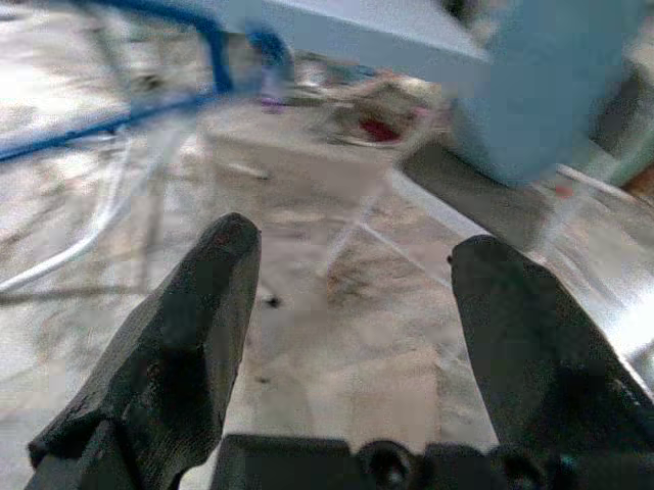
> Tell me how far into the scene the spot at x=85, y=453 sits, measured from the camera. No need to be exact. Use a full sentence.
From the viewpoint of this photo, the spot at x=85, y=453 is 2 in away.
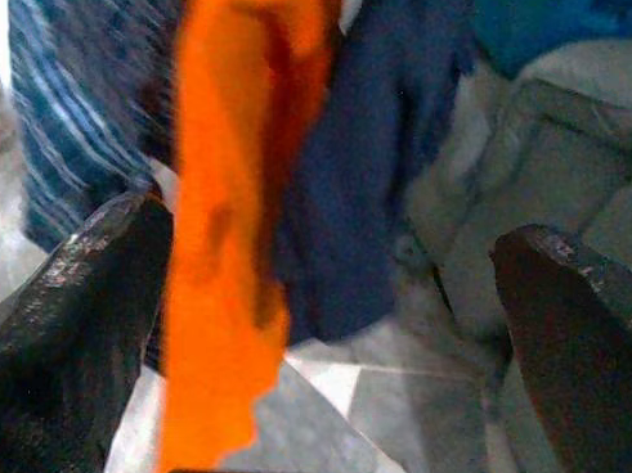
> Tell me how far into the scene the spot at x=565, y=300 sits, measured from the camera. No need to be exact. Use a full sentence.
From the viewpoint of this photo, the spot at x=565, y=300 is 3 in away.
